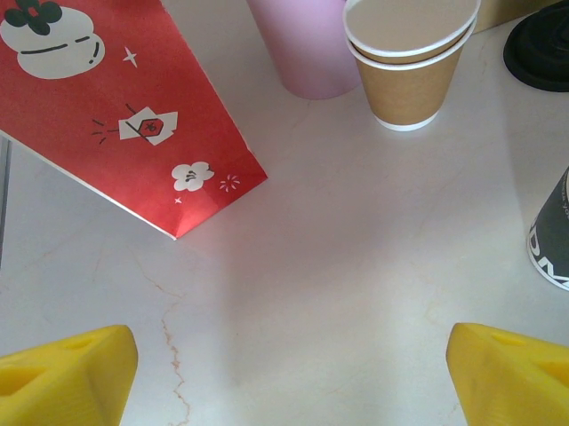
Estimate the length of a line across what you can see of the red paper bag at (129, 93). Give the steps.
Real size ≈ 10.6 cm
Edge pixels: (35, 151), (193, 55)
Size in pixels = √((193 − 35)² + (151 − 55)²) = 185 px
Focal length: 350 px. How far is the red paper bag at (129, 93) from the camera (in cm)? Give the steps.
Distance from the camera = focal length × real size ÷ size in pixels = 350 × 10.6 ÷ 185 = 20.1 cm
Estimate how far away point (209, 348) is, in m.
0.29
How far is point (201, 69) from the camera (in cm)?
21.2
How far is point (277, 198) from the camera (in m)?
0.33
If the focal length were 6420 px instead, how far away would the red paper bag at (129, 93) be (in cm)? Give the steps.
Distance from the camera = focal length × real size ÷ size in pixels = 6420 × 10.6 ÷ 185 = 367.8 cm
